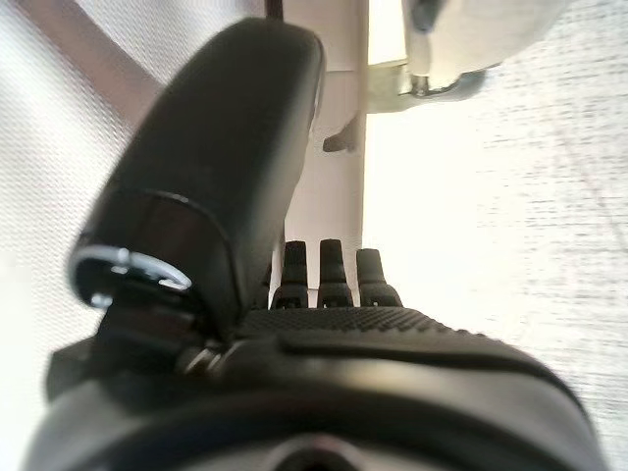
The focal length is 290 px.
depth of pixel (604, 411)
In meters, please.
0.482 m
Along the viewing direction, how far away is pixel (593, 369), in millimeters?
476 mm
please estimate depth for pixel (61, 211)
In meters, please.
0.197 m
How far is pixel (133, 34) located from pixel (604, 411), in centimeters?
81.7 cm
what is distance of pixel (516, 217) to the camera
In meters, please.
0.470 m
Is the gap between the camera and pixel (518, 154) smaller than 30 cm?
no
